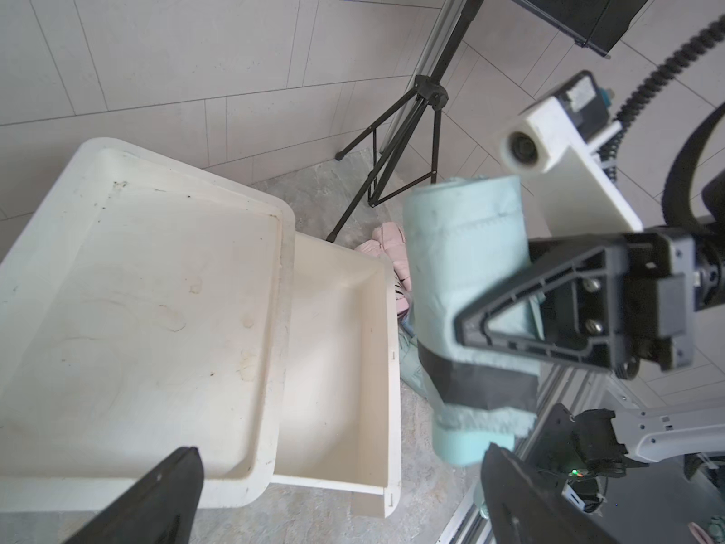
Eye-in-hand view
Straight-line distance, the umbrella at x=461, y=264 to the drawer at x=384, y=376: 185 mm.
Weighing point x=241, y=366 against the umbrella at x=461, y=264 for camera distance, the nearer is the umbrella at x=461, y=264.
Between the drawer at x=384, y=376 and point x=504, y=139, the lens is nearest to point x=504, y=139.
